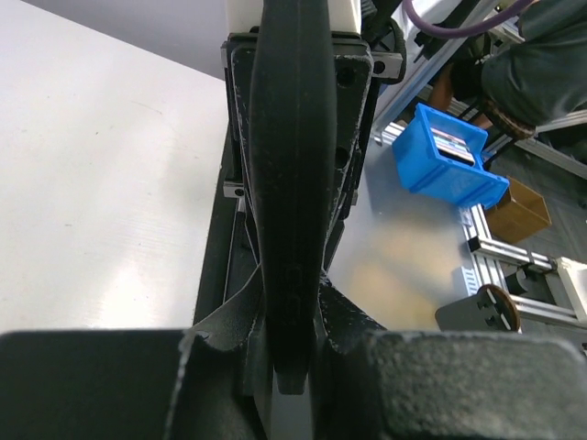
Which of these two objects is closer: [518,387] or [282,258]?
[518,387]

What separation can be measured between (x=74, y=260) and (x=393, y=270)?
0.488 m

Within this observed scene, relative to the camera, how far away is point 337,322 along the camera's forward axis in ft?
0.273

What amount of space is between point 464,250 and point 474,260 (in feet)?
0.101

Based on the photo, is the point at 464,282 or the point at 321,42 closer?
the point at 321,42

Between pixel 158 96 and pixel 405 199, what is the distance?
0.514 metres

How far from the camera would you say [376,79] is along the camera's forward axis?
0.167m

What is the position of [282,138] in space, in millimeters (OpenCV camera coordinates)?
(-2, -14, 60)

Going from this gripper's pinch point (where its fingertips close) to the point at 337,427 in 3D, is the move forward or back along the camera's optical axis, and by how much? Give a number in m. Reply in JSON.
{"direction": "back", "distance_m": 0.088}

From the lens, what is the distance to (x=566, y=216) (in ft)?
10.360

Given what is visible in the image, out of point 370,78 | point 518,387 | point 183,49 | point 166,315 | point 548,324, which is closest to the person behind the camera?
point 518,387

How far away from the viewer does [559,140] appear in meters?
3.348

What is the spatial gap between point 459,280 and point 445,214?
6.35 inches

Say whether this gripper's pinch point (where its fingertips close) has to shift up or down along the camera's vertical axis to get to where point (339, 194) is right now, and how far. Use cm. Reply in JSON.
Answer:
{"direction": "up", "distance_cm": 3.1}

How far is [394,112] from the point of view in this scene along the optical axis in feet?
2.503

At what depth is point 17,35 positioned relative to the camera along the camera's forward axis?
0.532 m

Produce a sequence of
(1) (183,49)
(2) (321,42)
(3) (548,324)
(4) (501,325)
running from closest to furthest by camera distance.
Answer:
(2) (321,42) < (4) (501,325) < (1) (183,49) < (3) (548,324)

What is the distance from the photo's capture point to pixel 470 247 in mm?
775

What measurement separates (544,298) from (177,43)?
95.1cm

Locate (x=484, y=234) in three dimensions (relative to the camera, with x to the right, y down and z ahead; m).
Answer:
(0.433, 0.019, 0.817)

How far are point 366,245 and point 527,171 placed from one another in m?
3.333

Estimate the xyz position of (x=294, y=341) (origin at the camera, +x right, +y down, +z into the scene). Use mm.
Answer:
(0, 31, 95)

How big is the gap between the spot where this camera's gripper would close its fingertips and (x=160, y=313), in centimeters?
33.5

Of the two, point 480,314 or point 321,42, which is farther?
point 480,314

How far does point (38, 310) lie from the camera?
0.377 meters

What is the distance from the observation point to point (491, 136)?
196.7 centimetres

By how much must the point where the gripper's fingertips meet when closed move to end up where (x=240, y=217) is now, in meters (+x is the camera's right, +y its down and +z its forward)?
(-0.082, -0.029, 0.403)
